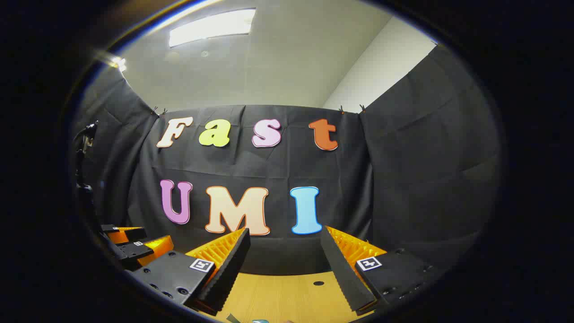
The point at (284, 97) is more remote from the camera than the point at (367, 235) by 1.62 meters.
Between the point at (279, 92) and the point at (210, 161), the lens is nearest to the point at (210, 161).
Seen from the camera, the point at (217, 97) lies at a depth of 2.17 meters.
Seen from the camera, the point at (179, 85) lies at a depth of 1.60 meters.
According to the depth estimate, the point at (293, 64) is 1.63 meters from the camera.
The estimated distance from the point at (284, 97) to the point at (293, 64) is 0.81 meters.
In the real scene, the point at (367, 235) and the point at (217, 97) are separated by 3.05 meters, point to point.
